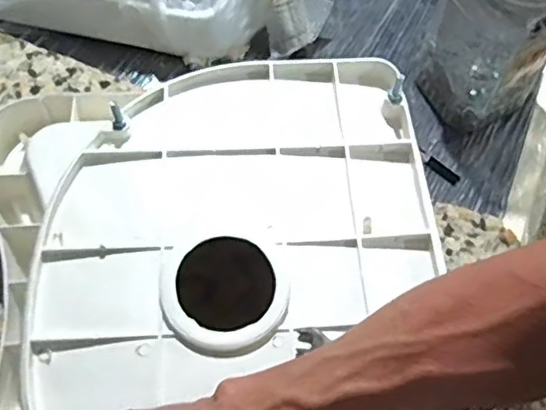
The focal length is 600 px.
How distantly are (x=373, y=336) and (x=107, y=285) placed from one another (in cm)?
27.7

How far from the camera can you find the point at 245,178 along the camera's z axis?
0.58 m

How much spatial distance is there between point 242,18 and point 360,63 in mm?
371

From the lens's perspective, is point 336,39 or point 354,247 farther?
point 336,39

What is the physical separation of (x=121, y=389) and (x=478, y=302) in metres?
0.31

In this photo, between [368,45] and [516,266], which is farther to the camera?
[368,45]

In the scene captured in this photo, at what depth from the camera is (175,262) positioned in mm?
538

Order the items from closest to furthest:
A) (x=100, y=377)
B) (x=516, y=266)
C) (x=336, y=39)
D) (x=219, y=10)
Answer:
(x=516, y=266)
(x=100, y=377)
(x=219, y=10)
(x=336, y=39)

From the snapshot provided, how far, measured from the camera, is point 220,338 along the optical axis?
0.51m

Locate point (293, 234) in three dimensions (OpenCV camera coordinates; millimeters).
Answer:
(19, 27, 562)

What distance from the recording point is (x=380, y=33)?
1034 mm

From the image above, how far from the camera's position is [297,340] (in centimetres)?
51.7

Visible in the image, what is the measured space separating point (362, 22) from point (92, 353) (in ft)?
2.50

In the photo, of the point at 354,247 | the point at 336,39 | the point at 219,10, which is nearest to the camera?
the point at 354,247

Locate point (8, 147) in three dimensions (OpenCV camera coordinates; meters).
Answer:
(-0.355, -0.077, 0.805)

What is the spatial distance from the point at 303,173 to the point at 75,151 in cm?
32.0

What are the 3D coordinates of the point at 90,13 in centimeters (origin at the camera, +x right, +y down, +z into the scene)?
(-29.5, -30.7, 95.5)

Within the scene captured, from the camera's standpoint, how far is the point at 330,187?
586 mm

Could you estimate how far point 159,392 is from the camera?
19.30 inches

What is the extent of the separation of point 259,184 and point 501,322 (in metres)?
0.32

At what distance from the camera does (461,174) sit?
35.23 inches

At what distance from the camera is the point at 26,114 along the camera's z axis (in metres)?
0.81

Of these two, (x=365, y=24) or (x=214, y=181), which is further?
(x=365, y=24)
